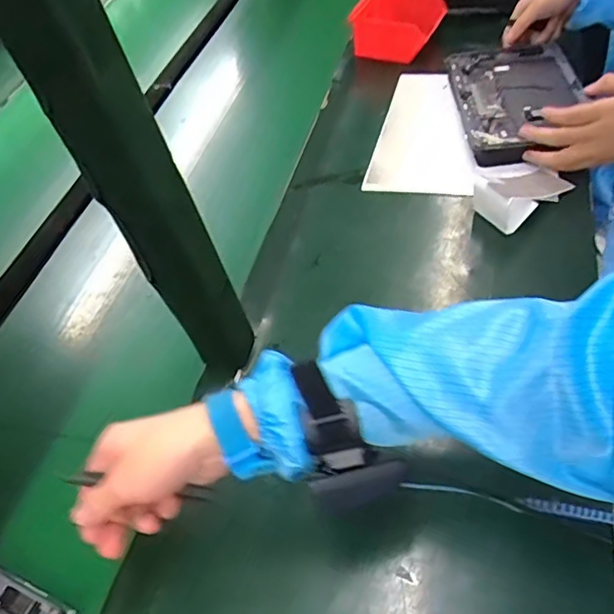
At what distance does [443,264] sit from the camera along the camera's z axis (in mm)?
626

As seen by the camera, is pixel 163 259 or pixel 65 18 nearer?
pixel 65 18

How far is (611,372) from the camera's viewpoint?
300 millimetres

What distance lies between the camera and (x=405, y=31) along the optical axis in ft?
3.010

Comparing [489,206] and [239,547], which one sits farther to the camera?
[489,206]

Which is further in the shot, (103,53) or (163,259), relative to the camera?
(163,259)

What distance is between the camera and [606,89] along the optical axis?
27.27 inches

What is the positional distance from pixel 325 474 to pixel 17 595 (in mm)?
281

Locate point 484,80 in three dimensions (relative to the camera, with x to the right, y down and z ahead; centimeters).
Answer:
(27.1, -34.5, 84.3)

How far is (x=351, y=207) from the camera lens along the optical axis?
2.342ft

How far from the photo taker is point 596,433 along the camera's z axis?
306 mm

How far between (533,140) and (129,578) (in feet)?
2.208

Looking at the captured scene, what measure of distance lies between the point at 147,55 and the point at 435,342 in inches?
60.05

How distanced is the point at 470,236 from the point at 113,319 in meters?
0.442

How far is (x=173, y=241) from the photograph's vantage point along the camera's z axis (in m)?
0.436

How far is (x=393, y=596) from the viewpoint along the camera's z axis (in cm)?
40.4

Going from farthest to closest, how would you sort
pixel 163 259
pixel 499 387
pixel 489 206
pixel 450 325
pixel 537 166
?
pixel 537 166 > pixel 489 206 > pixel 163 259 > pixel 450 325 > pixel 499 387

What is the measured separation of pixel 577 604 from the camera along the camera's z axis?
1.250 ft

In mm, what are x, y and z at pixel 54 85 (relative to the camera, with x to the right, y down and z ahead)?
(-149, -131, 344)

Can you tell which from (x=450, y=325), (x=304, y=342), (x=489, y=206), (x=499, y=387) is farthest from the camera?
(x=489, y=206)

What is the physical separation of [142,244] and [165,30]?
4.228 ft

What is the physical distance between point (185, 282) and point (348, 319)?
14.8cm

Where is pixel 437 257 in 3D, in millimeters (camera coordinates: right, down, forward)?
(154, -57, 638)
